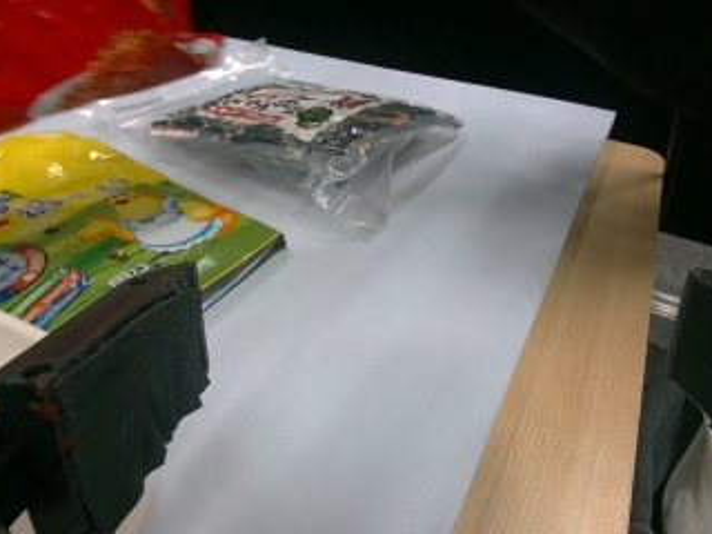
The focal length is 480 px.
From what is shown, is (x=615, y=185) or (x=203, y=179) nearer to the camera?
(x=203, y=179)

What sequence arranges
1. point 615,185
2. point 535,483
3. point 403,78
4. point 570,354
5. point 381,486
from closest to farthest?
point 381,486
point 535,483
point 570,354
point 615,185
point 403,78

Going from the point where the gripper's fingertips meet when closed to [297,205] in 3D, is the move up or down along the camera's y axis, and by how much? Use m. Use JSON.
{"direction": "up", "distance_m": 0.046}

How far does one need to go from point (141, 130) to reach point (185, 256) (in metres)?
0.20

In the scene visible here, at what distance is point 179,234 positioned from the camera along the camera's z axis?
0.810ft

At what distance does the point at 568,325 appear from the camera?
26.0 cm

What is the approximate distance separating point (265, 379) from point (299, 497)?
0.173 feet

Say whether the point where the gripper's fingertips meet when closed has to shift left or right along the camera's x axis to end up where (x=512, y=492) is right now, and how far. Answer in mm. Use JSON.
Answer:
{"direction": "right", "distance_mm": 43}

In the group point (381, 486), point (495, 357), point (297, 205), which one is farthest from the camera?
point (297, 205)

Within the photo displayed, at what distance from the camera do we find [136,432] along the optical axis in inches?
2.78

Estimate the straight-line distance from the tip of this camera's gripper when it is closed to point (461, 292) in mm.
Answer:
140

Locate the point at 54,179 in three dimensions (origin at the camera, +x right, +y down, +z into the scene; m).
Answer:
(-0.181, -0.053, 0.304)

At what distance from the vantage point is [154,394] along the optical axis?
75mm

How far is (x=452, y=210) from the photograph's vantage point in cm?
30.9

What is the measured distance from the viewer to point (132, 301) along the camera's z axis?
7.4 centimetres

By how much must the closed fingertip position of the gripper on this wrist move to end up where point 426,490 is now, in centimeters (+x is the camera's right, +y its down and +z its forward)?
(0.6, 7.0, 5.3)

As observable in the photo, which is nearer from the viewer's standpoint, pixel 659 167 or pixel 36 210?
pixel 36 210

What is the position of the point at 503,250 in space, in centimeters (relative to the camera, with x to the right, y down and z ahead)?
(8.7, -1.0, 27.8)

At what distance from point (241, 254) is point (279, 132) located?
117mm

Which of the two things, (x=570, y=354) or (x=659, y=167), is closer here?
(x=570, y=354)

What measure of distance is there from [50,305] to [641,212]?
15.01 inches

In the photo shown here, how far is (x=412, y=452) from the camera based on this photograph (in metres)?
0.18

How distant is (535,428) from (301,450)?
0.10m

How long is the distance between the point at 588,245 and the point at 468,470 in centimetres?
20.8

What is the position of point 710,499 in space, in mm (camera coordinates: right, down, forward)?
(142, 93, 181)

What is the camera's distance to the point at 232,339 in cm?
21.9

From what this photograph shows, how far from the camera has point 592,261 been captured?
0.31 metres
